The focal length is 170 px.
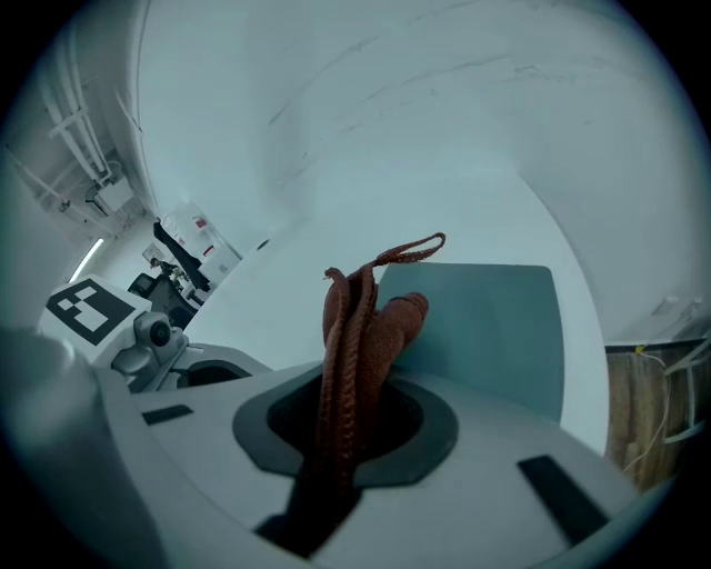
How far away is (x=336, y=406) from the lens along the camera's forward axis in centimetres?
6.3

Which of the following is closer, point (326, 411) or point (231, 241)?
point (326, 411)

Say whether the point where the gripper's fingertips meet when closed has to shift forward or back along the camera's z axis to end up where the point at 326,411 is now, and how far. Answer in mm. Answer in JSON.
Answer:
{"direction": "back", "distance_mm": 44}

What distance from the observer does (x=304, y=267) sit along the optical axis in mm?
291

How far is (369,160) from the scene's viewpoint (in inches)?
13.03

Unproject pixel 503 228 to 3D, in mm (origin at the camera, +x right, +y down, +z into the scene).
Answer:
(169, -58, 152)

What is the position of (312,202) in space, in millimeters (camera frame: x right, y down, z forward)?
(-135, -240, 493)

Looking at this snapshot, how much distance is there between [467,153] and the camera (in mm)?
236

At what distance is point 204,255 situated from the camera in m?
1.045

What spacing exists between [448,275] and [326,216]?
1.288 ft

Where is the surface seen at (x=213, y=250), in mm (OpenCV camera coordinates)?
(-1110, -224, 1080)

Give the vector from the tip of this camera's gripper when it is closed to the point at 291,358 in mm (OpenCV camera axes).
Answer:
(-60, 30, 54)

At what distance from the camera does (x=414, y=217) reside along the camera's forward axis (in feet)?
0.791

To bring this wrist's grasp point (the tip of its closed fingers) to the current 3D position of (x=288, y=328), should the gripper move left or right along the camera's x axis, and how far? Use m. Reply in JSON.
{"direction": "left", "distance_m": 0.077}

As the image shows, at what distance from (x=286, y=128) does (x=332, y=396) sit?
546 millimetres

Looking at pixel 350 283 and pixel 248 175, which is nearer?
pixel 350 283

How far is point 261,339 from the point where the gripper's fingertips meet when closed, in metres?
0.160

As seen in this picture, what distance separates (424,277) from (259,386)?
0.144 metres

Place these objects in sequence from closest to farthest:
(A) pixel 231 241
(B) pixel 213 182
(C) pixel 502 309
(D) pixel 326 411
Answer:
(D) pixel 326 411 < (C) pixel 502 309 < (B) pixel 213 182 < (A) pixel 231 241

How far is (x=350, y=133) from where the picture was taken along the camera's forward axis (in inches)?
11.74

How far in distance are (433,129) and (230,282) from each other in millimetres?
686

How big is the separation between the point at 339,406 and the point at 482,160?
15.91 inches

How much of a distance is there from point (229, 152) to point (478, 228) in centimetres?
79.2

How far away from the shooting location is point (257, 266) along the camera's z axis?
1.479ft

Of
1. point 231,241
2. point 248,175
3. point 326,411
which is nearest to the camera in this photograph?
point 326,411

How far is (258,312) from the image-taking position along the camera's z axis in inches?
10.20

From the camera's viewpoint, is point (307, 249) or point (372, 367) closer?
point (372, 367)
